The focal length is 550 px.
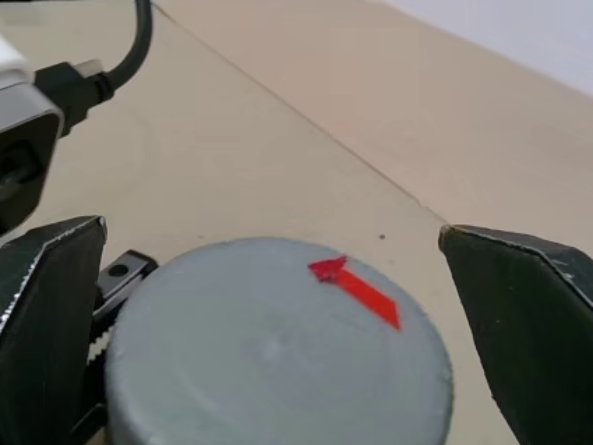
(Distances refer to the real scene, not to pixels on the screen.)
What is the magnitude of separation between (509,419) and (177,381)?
51mm

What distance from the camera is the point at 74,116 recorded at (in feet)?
0.48

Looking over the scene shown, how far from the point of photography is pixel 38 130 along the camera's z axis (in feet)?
0.38

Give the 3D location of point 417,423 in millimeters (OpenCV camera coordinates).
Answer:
(16, 26, 75)

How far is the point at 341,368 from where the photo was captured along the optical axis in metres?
0.08

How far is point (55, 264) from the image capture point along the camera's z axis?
0.07 meters

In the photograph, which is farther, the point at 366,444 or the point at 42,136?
the point at 42,136

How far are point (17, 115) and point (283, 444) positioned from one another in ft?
0.28

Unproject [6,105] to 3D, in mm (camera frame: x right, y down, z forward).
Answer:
(-61, -25, 108)

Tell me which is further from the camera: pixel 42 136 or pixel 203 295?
pixel 42 136

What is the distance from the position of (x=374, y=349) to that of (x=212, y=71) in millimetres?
452

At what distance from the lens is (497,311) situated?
8.9cm

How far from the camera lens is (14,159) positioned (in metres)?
0.11

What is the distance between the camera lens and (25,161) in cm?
11.8

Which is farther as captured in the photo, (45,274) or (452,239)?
(452,239)

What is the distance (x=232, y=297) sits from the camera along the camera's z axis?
84 mm

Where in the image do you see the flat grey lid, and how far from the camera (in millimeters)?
(267, 366), 77 millimeters
